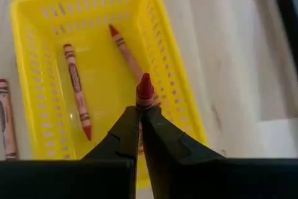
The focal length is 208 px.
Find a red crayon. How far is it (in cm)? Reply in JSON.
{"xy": [144, 91], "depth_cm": 9.5}
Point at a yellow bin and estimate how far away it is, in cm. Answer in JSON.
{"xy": [37, 14], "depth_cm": 16.8}
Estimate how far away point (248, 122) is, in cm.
19.7
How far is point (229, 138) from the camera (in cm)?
19.4
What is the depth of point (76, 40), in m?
0.204
